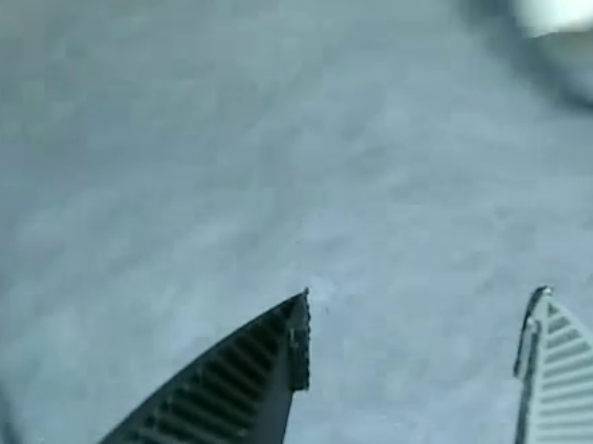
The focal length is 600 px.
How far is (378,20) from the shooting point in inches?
7.93

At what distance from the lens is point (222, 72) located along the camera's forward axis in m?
0.217

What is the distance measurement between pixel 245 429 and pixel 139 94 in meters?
0.160

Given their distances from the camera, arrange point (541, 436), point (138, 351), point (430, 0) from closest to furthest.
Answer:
1. point (541, 436)
2. point (430, 0)
3. point (138, 351)

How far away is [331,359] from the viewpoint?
0.238 m

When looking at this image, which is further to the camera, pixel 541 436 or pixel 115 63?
pixel 115 63

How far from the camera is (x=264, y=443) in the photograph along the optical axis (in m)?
0.101

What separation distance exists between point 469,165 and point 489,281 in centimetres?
4.4

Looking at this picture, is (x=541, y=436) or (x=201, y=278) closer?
(x=541, y=436)

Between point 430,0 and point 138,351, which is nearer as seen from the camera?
point 430,0

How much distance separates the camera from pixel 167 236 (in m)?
0.237

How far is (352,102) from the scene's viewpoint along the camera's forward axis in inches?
8.27

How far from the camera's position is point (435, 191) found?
0.696 feet

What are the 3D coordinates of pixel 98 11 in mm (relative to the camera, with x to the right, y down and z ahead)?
(-69, -74, 220)

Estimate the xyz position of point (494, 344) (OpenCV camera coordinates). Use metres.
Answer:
(0.075, 0.046, 0.223)

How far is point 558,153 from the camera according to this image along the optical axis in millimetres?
200

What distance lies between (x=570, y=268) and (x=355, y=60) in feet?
0.347

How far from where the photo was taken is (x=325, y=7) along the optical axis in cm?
20.4

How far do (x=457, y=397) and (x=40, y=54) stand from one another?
201mm

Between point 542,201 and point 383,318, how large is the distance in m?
0.073

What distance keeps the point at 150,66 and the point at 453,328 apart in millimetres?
146

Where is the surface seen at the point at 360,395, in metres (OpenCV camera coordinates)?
(0.026, 0.069, 0.240)

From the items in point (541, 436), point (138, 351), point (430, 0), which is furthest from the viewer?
point (138, 351)
